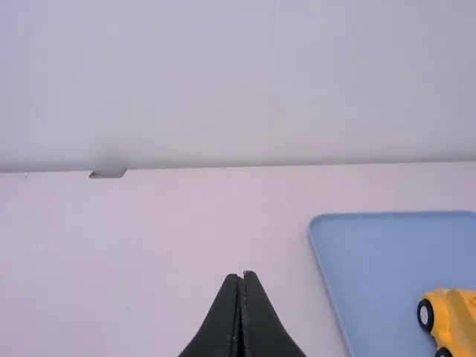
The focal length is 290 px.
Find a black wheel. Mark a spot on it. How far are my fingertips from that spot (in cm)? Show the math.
Where the fingertips would meet: at (241, 288), depth ≈ 9.5 cm
Black wheel: at (425, 315), depth ≈ 27.9 cm
Forward = object depth - fingertip depth = 27.9 - 9.5 = 18.4 cm
Right of the fingertips ≈ 18.0 cm
Down from the fingertips ≈ 9.5 cm
Distance = √(forward² + right² + down²) = √(18.4² + 18.0² + 9.5²) = 27.4 cm
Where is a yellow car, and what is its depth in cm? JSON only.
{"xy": [447, 310], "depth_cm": 25.8}
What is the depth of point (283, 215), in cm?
44.7
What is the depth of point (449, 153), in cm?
60.1
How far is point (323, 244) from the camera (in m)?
0.386
